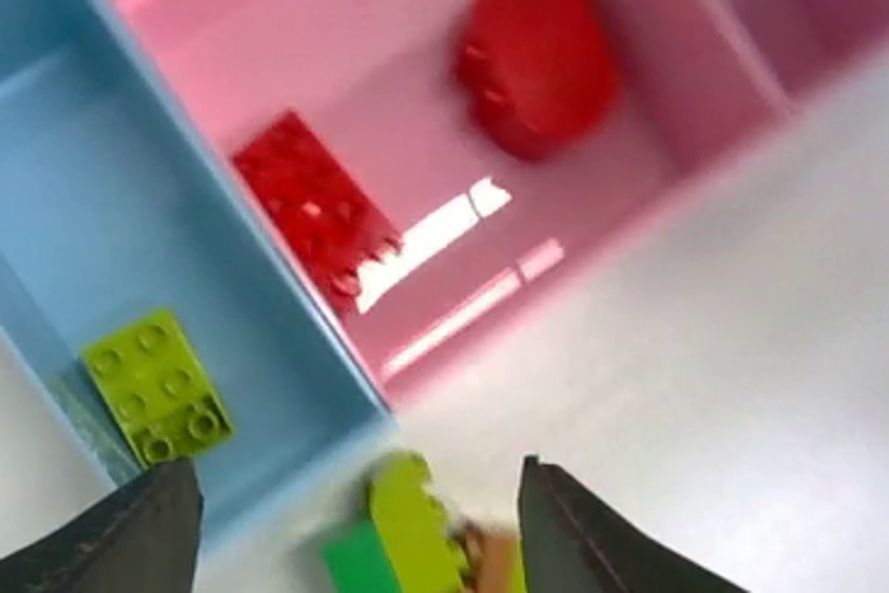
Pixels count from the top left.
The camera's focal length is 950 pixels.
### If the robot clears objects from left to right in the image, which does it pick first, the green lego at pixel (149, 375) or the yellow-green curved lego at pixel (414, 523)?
the green lego

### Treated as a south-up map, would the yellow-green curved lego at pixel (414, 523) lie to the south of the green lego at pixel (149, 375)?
no

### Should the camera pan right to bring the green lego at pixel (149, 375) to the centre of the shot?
no

